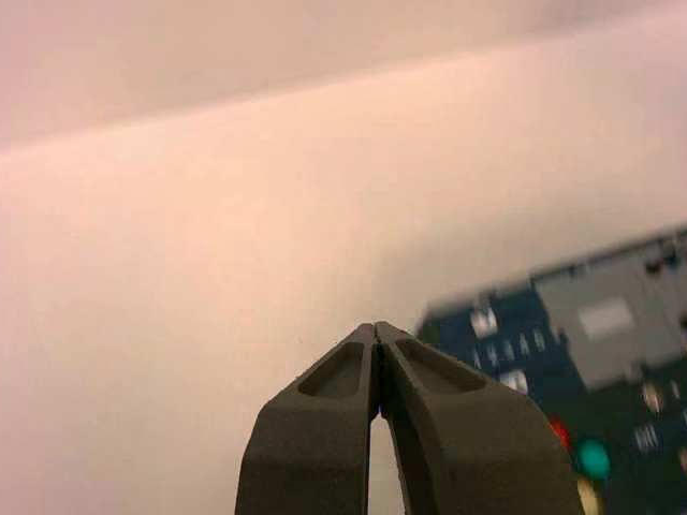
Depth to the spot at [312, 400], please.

~8.6 cm.

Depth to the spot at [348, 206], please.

~55.7 cm.

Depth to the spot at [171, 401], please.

~45.8 cm.

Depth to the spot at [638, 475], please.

~35.7 cm.

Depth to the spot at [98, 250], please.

~52.7 cm.

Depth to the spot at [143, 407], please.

~45.5 cm.

